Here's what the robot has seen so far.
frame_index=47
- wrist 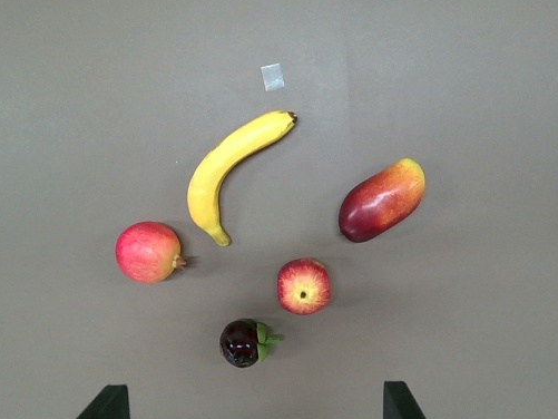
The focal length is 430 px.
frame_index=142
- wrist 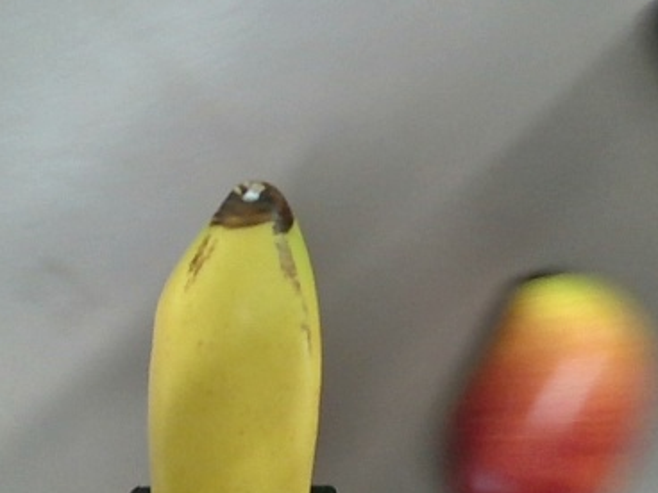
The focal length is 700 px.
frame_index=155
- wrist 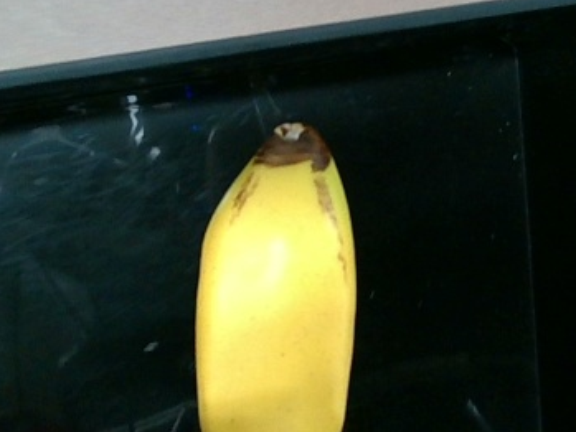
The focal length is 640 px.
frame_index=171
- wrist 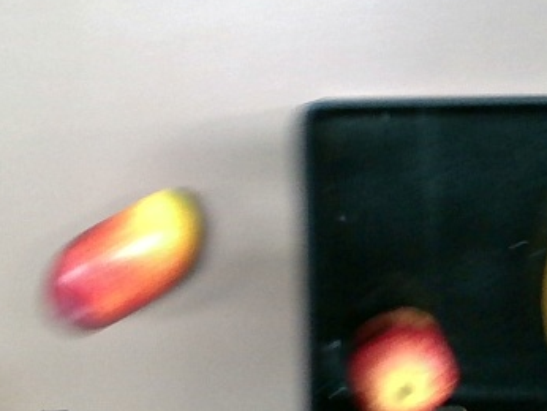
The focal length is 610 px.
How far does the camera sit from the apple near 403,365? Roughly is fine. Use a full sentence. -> The apple near 403,365 appears at a camera distance of 16 inches.
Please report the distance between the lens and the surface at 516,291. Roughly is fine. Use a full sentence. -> The scene depth at the surface at 516,291 is 17 inches.
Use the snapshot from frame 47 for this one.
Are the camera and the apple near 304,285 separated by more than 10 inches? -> yep
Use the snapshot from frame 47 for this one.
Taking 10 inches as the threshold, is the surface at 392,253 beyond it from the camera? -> yep
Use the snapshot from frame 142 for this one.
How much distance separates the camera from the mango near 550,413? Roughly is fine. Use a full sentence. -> The camera is separated from the mango near 550,413 by 11 inches.
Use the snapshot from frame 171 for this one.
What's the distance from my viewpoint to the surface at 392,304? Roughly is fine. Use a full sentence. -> The surface at 392,304 has a depth from the camera of 18 inches.
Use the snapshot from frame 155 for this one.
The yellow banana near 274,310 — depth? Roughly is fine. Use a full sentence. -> The camera's distance to the yellow banana near 274,310 comes out to 6 inches.
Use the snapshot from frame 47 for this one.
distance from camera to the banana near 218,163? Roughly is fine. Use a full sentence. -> From where the picture was taken, the banana near 218,163 is about 21 inches away.
